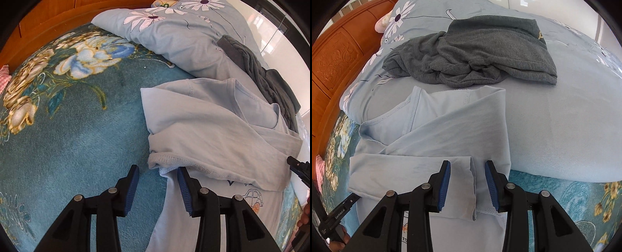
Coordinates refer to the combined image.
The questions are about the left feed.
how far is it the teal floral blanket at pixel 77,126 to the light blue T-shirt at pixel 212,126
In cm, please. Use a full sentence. From the teal floral blanket at pixel 77,126 to the light blue T-shirt at pixel 212,126 it is 17.5 cm.
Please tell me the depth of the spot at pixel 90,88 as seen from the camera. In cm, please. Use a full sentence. The z-distance from the camera to the spot at pixel 90,88 is 15.5 cm.
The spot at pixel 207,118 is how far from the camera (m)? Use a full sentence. Along the camera's viewing axis, the spot at pixel 207,118 is 0.139 m out.
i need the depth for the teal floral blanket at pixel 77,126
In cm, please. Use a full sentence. The z-distance from the camera to the teal floral blanket at pixel 77,126 is 12.8 cm.
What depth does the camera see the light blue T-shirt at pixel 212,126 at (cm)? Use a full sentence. The light blue T-shirt at pixel 212,126 lies at roughly 14.1 cm from the camera.
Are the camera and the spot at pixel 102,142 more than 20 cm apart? No
